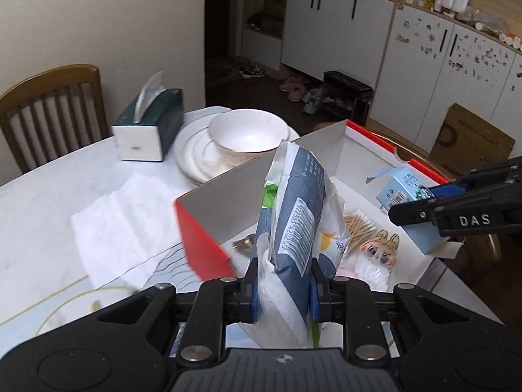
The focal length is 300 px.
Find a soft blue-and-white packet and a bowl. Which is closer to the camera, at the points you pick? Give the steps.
Soft blue-and-white packet: at (299, 215), depth ≈ 12.9 cm
Bowl: at (247, 132), depth ≈ 44.7 cm
Comparison: 12.9 < 44.7
Closer: soft blue-and-white packet
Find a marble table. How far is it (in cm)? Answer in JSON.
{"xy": [29, 215], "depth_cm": 35.3}
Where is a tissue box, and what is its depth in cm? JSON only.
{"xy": [148, 124], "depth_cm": 43.0}
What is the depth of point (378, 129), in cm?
206.6
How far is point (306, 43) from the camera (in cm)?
222.7
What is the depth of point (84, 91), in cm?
86.9
